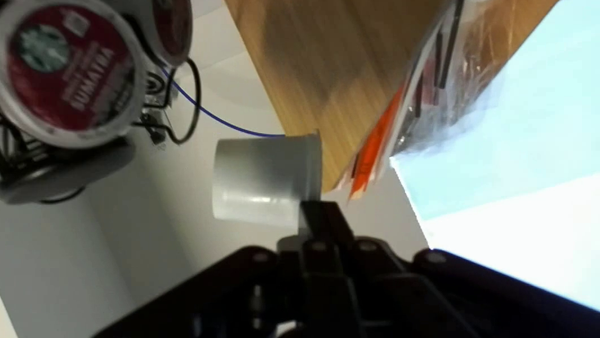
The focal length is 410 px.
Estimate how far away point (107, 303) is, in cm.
73.8
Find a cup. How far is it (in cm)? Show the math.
Pixel: (262, 180)
Endpoints: (212, 178), (321, 185)
Span in the image = √((321 - 212)² + (185 - 178)²) = 109 px
True span ≈ 4.8 cm
Depth = focal length · true span / span in the image = 410 · 4.8 / 109 = 18.1 cm
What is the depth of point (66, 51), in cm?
14.1
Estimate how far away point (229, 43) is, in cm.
89.4
